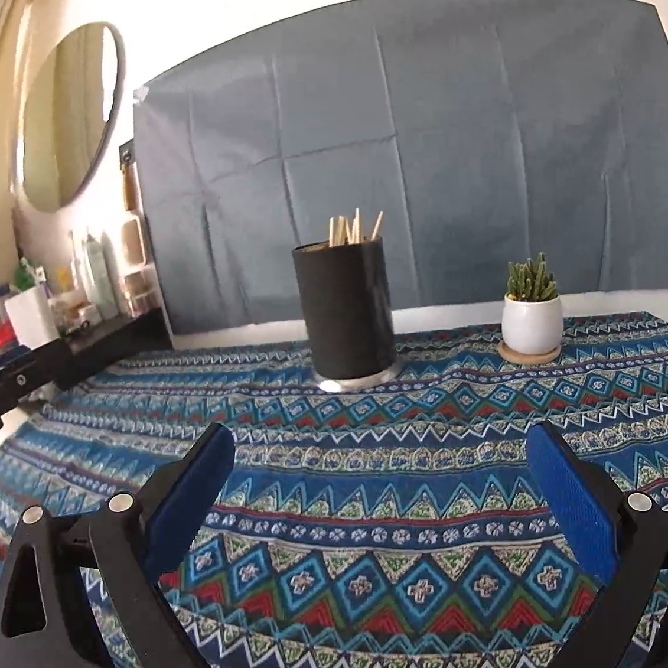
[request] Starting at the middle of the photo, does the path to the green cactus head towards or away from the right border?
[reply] Towards.
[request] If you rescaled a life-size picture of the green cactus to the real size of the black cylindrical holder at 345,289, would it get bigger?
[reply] Yes.
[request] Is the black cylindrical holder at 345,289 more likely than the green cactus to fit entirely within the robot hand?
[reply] No.
